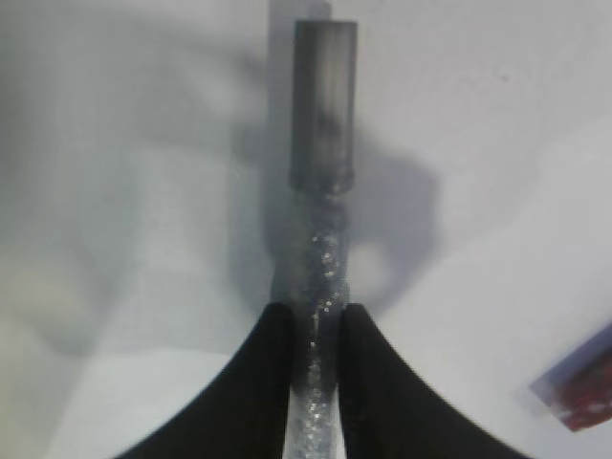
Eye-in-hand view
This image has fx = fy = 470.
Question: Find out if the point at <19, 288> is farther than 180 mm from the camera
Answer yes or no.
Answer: no

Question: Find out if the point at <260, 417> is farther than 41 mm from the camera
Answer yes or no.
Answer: yes

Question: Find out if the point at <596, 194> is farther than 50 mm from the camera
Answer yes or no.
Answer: yes

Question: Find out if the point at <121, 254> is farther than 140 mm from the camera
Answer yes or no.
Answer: no

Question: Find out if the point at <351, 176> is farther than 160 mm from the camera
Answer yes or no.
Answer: no

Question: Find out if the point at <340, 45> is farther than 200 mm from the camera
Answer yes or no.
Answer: no

